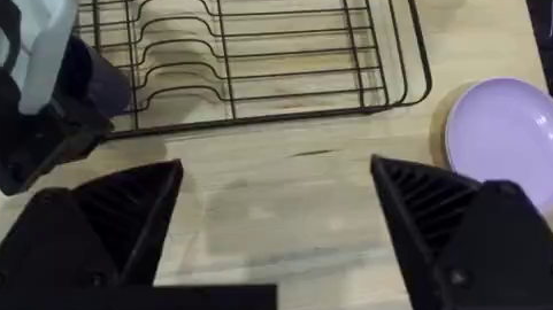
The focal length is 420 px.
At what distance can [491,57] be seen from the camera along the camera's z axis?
572 mm

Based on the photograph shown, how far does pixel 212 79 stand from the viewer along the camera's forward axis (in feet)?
1.654

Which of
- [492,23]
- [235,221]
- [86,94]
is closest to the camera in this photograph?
[86,94]

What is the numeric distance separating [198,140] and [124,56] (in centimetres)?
13.4

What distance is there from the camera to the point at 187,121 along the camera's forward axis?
492mm

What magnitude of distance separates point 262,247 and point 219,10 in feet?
0.968

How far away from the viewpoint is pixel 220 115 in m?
0.498

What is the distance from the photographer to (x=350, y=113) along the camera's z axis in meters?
0.506

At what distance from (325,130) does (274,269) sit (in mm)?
175

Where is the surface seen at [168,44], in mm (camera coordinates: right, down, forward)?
(-132, -135, 503)

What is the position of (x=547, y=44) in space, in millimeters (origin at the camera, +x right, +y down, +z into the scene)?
(823, -338, 1268)

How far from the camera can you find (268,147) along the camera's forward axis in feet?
1.651

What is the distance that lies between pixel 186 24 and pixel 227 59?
0.066m

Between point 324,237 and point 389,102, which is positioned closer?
point 324,237

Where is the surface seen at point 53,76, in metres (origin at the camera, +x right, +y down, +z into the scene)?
(-0.132, -0.047, 0.245)

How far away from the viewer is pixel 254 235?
48.5 cm

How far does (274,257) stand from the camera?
0.485m

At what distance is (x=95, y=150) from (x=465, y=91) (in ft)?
1.468

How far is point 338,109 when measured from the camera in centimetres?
50.0

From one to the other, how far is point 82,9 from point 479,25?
1.718ft

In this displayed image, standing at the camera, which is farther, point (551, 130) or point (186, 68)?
point (551, 130)

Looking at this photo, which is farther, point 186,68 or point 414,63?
point 414,63

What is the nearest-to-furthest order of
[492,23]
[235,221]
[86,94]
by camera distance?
[86,94] < [235,221] < [492,23]
